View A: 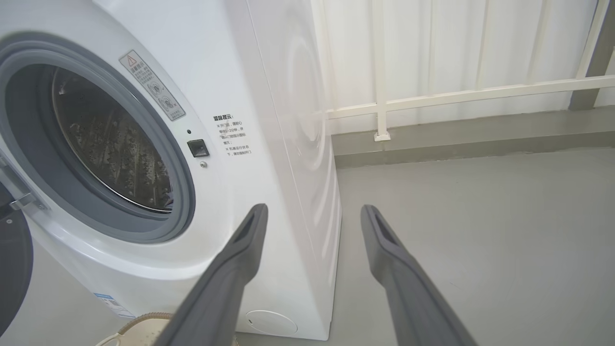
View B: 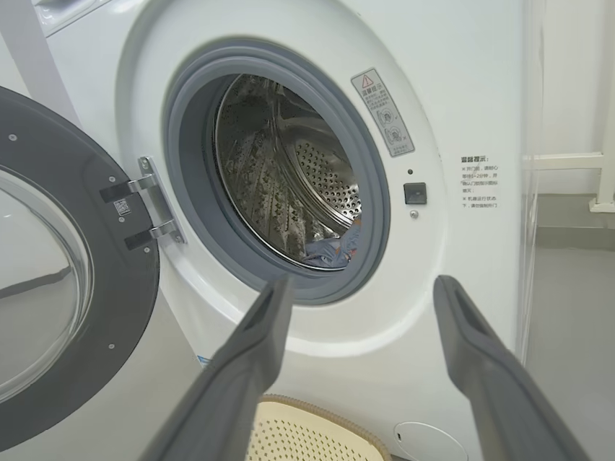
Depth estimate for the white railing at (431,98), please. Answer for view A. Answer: 925 mm
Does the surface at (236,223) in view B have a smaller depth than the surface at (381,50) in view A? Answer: yes
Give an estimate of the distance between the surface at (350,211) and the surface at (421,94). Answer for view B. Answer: 486 mm
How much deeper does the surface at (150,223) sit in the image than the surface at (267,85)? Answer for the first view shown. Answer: 168 mm
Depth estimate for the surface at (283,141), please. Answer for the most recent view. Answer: 742 mm
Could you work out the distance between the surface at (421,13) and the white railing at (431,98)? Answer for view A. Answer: 307 mm
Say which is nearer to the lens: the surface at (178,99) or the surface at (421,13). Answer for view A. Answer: the surface at (178,99)
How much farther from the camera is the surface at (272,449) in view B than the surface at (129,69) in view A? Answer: 331 mm
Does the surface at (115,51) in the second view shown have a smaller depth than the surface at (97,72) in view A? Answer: no
